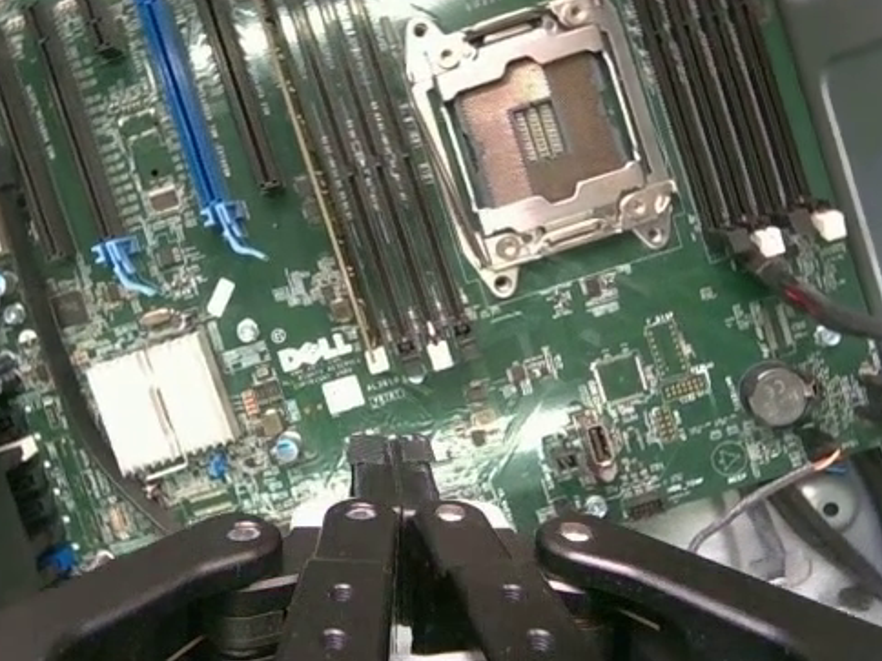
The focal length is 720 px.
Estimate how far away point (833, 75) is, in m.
0.235
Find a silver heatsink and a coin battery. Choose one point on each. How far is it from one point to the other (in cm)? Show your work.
Silver heatsink: at (159, 401), depth ≈ 25.7 cm
Coin battery: at (771, 390), depth ≈ 24.9 cm
Offset in the image plane ≈ 21.6 cm
Depth offset = 25.7 - 24.9 = 0.8 cm
Distance = √(offset in the image plane² + depth offset²) = √(21.6² + 0.8²) = 21.6 cm
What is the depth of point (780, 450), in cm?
25.5
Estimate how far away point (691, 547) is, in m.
0.242
